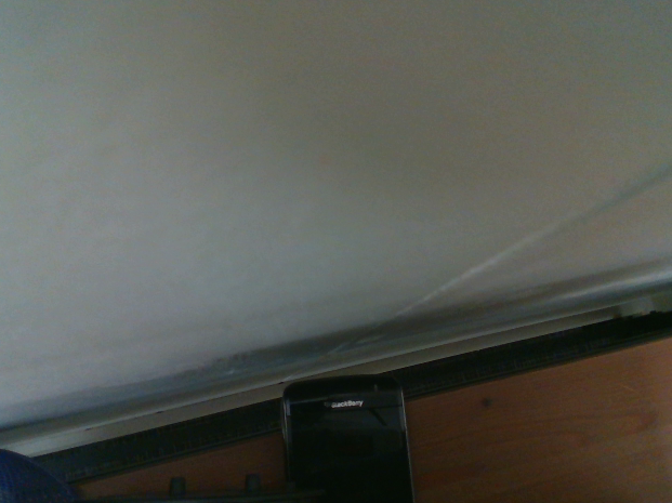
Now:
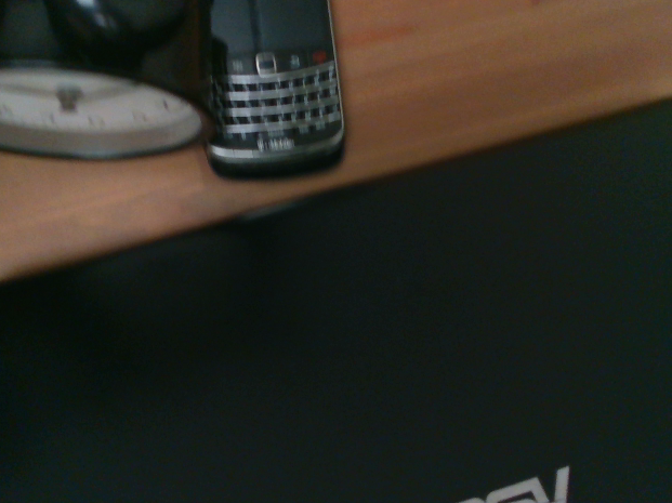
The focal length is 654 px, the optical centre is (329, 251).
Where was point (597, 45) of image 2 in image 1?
[639, 483]
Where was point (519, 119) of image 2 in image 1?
out of view
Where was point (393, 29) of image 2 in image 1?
[462, 470]
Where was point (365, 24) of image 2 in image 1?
[437, 465]
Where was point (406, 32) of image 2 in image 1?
[473, 473]
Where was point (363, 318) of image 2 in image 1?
out of view
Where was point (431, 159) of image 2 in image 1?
out of view
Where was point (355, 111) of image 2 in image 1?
out of view
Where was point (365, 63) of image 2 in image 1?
[437, 501]
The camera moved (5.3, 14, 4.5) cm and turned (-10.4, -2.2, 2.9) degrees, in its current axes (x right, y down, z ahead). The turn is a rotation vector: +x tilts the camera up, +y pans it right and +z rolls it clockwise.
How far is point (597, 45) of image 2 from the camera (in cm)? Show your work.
Match in image 1: (639, 483)
Lens distortion: small
With the camera's turn undone = (639, 483) rotated by (10.4, 2.2, -2.9) degrees = (664, 343)
Disparity in y = 343 - 45 = 298 px
Pixels from centre = 343 - 251 = 92 px
Depth = (focal length * move down - pixels from centre * move ahead) / disparity = (654 * 14 - 92 * 4.5) / 298 = (9156 - 414) / 298 = 8742 / 298 = 29.3 cm
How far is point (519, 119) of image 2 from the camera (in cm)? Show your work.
Match in image 1: out of view, so can't triangulate
Estimated depth: about 29.5 cm
